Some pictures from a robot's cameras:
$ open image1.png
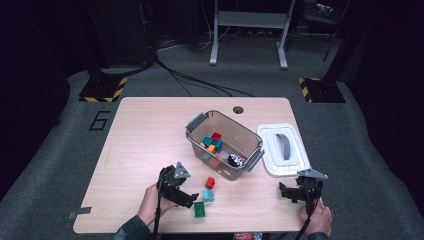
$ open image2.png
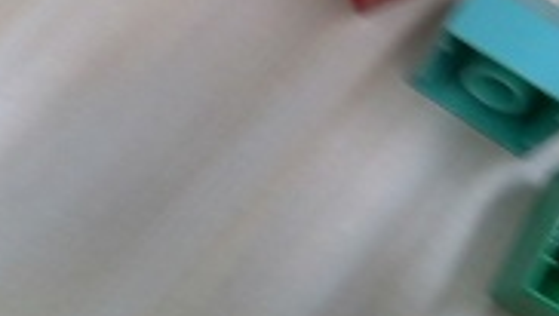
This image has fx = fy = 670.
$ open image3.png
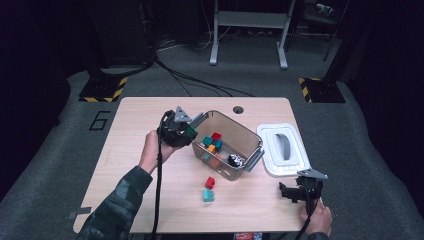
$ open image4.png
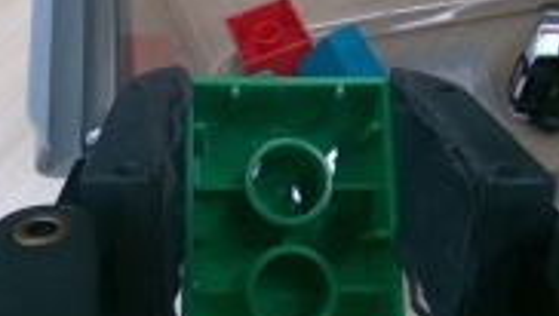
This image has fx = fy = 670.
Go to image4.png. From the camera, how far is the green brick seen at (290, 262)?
About 9.7 cm

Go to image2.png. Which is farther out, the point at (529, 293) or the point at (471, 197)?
The point at (471, 197)

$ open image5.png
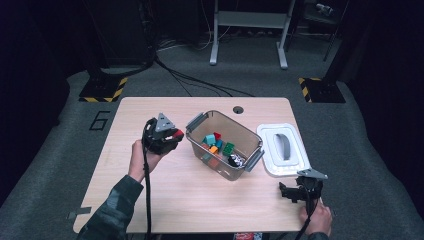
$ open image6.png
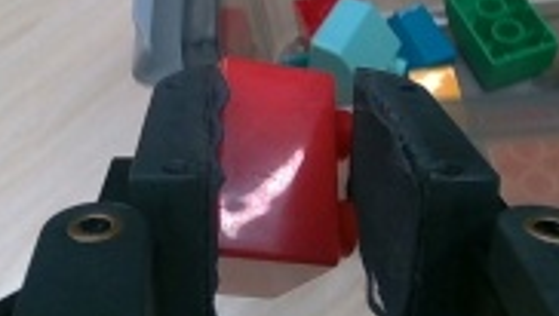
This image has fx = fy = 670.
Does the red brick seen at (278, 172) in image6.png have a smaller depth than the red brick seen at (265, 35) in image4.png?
Yep

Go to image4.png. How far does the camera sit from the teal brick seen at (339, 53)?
About 27.6 cm

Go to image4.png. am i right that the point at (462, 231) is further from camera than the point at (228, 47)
Nope

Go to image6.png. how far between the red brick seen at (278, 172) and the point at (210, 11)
About 9.5 cm

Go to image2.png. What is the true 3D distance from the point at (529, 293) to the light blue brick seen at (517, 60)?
About 4.4 cm

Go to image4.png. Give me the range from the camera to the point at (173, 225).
About 8.6 cm

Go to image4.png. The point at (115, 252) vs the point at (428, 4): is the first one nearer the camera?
Yep

